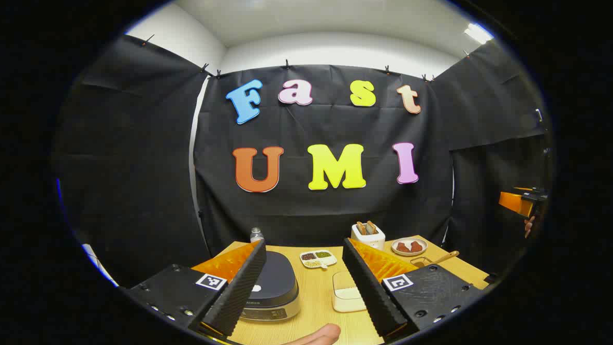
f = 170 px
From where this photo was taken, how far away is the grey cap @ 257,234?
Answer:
63.7 cm.
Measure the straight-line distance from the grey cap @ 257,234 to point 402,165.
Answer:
88.6 cm.
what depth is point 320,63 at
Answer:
95.3 cm.
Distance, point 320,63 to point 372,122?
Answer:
63.0 cm.
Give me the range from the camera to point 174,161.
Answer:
72.1 cm.
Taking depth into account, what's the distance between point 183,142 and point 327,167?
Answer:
88.9 cm.
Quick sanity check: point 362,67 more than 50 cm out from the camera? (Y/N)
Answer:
Y.
